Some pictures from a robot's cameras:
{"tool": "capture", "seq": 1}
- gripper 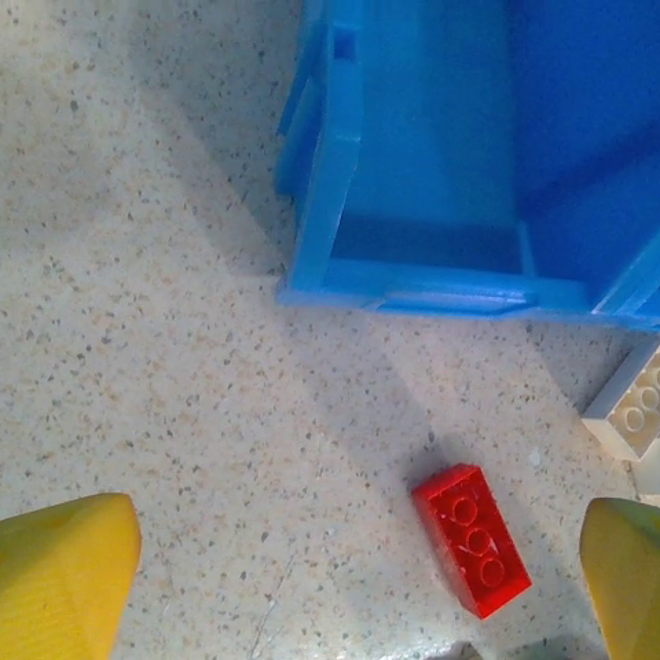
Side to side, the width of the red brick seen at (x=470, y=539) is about 3.5 cm.
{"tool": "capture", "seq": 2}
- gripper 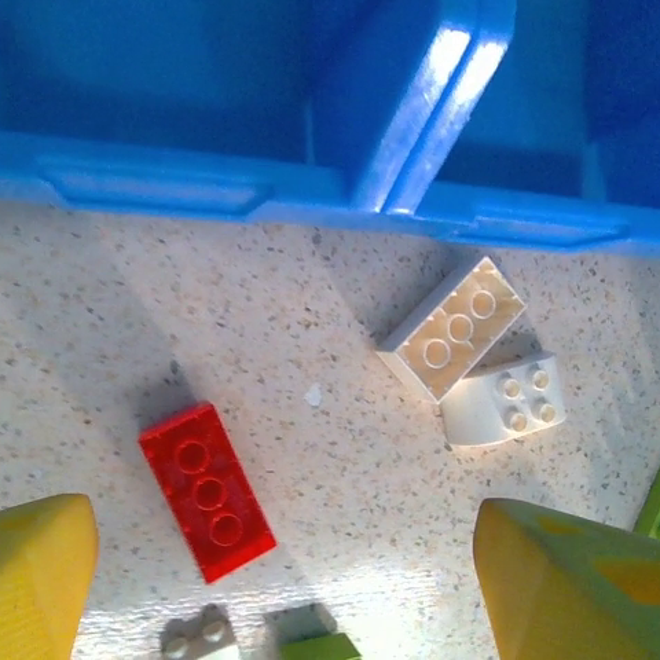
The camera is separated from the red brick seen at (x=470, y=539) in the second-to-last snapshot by 25.4 cm.
